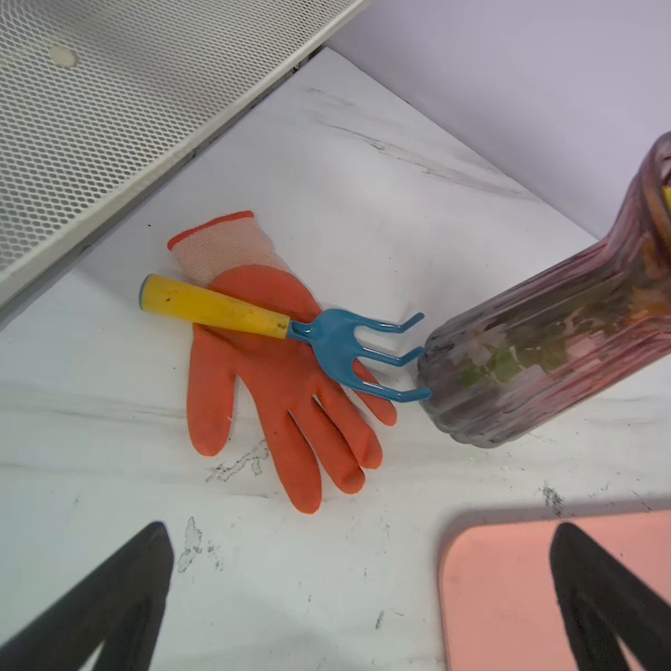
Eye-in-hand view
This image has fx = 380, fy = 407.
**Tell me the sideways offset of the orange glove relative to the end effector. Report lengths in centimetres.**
The off-center distance of the orange glove from the gripper centerline is 11.2 cm left.

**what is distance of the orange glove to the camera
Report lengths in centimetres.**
The z-distance from the camera to the orange glove is 29.8 cm.

